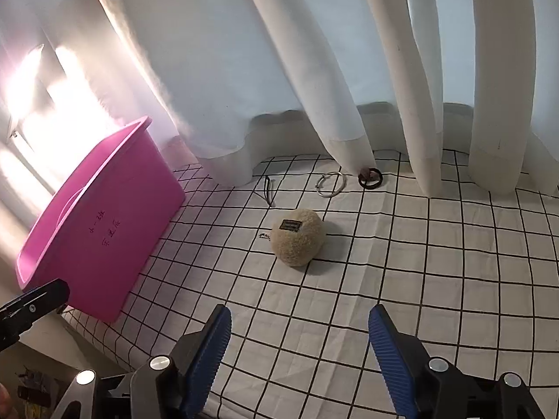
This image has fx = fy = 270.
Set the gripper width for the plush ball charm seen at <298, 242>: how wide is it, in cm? Looks like 6.5 centimetres.
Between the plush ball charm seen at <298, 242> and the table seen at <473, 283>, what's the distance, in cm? About 20.9 centimetres, straight-line.
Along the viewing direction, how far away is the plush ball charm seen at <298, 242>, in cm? It's 31.3 centimetres away.
